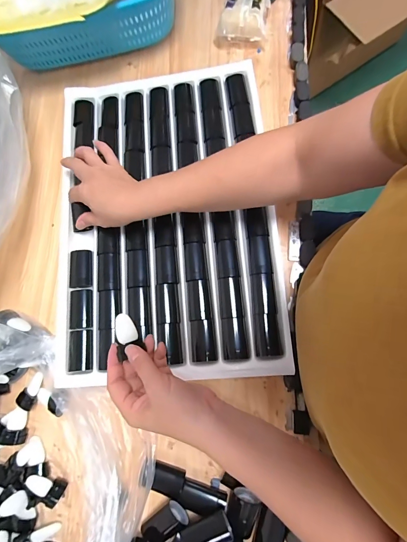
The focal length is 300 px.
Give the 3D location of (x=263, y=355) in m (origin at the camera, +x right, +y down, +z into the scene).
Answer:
(0.080, 0.114, 0.396)

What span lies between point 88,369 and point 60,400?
1.99 inches

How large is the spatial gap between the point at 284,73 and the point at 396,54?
119.7 cm

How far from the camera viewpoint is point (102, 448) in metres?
0.387

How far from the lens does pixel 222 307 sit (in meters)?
0.422

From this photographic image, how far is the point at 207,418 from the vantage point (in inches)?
11.09

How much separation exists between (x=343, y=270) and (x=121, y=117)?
1.539ft

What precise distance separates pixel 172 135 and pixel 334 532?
53.0 cm

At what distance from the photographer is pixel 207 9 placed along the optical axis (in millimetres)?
564

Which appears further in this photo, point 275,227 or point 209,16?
point 209,16

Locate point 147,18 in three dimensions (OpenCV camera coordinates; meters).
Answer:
(-0.093, -0.421, 0.491)

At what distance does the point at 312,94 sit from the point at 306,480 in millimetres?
1404

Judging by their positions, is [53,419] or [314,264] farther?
[53,419]

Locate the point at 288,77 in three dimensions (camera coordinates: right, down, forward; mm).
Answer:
(146, -333, 509)

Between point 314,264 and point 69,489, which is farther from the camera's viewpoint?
point 69,489

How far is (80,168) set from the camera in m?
0.428

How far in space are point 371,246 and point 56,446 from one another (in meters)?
0.474

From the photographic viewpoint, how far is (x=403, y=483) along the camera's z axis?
0.165m

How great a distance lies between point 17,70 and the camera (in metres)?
0.571

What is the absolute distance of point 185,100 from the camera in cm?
50.6

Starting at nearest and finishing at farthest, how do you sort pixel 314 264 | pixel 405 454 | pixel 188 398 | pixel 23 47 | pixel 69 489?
pixel 405 454
pixel 188 398
pixel 314 264
pixel 69 489
pixel 23 47

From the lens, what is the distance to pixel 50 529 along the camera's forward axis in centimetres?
39.6

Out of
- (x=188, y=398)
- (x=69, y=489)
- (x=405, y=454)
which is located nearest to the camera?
(x=405, y=454)
